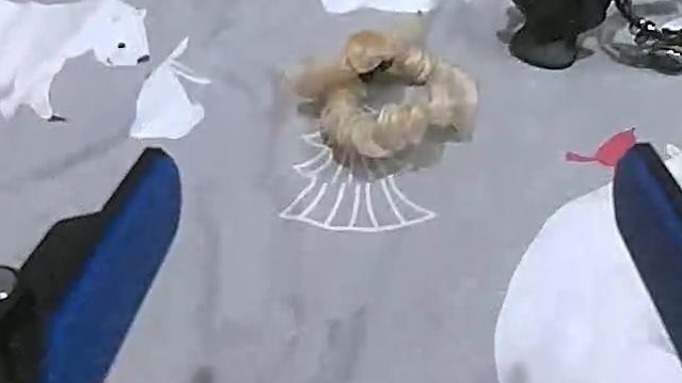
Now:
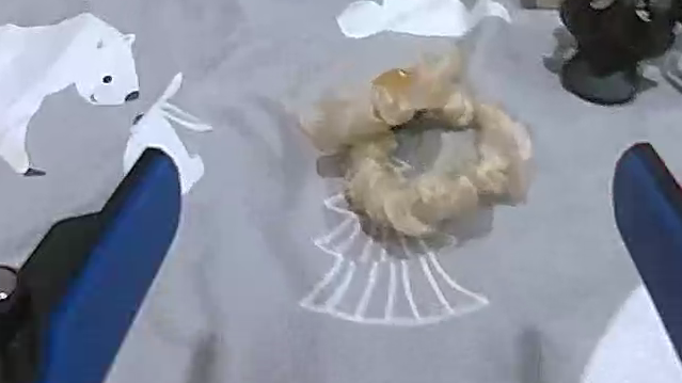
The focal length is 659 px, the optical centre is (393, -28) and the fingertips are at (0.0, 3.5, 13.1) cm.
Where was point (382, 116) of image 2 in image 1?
[352, 65]
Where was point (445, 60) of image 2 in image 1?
[409, 27]
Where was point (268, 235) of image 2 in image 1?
[256, 163]
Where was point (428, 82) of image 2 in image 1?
[393, 41]
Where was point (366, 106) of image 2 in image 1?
[340, 58]
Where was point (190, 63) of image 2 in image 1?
[194, 32]
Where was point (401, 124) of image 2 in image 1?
[368, 73]
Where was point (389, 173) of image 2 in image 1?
[356, 110]
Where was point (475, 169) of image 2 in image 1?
[426, 104]
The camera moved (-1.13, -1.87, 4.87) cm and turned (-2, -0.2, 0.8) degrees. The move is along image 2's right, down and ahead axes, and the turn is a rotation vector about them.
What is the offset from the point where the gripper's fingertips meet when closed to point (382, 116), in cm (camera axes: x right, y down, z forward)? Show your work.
In image 1: (352, 65)
Lens distortion: small
Without the rotation = (352, 65) rotated by (2, 0.2, -0.8) degrees = (356, 42)
Shift in y = 42 − 116 = -74 px
Pixels from centre = 42 − (-28) = 70 px
Depth = (focal length × move down − pixels from centre × move ahead) ÷ shift = (659 × (-1.87) − 70 × 4.87) ÷ (-74) = (-1232.33 − 340.9) ÷ (-74) = -1573.23 ÷ (-74) = 21.3 cm
Right of the camera = (x − centre x) × depth ÷ focal length = (382 − 393) × 21.3 ÷ 659 = -0.4 cm
Down from the camera = (y − centre y) × depth ÷ focal length = (116 − (-28)) × 21.3 ÷ 659 = 4.7 cm
From the fingertips = (right, down, depth) − fingertips = (-0.4, 4.7, 21.3) − (0.0, 3.5, 13.1) = (-0.4, 1.2, 8.2) cm
If I closed now, would that point be between the fingertips? no
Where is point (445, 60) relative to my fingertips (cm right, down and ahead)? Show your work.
In image 1: (409, 27)
Lens distortion: small
Without the rotation = (409, 27) rotated by (2, 0.2, -0.8) degrees = (412, 4)
Shift in y = 4 − 60 = -56 px
Pixels from centre = 4 − (-28) = 32 px
Depth = (focal length × move down − pixels from centre × move ahead) ÷ shift = (659 × (-1.87) − 32 × 4.87) ÷ (-56) = (-1232.33 − 155.84) ÷ (-56) = -1388.17 ÷ (-56) = 24.8 cm
Right of the camera = (x − centre x) × depth ÷ focal length = (445 − 393) × 24.8 ÷ 659 = 2.0 cm
Down from the camera = (y − centre y) × depth ÷ focal length = (60 − (-28)) × 24.8 ÷ 659 = 3.3 cm
From the fingertips = (right, down, depth) − fingertips = (2.0, 3.3, 24.8) − (0.0, 3.5, 13.1) = (2.0, -0.2, 11.7) cm
If I closed now, would that point be between the fingertips? no
